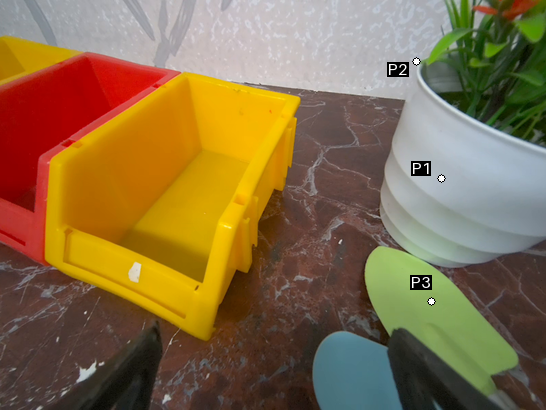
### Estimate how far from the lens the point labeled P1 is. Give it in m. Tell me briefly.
It's about 0.139 meters away.

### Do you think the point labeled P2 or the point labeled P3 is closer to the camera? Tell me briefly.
Closer: the point labeled P3

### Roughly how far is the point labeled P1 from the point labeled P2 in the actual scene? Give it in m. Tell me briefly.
0.324 meters or so.

